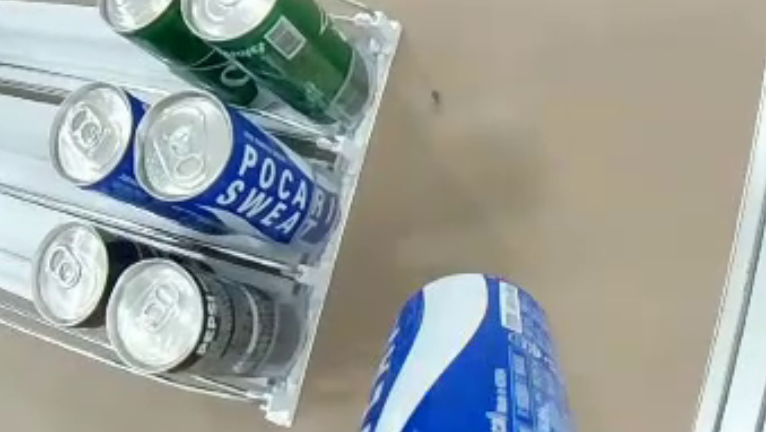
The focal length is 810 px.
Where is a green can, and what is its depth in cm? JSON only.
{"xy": [242, 3], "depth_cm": 34.9}
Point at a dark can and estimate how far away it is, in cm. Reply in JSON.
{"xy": [177, 320], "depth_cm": 34.7}
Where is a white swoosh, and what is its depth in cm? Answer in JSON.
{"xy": [453, 313], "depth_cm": 18.2}
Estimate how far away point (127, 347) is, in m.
0.35
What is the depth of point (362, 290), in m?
0.46
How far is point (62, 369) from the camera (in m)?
0.50
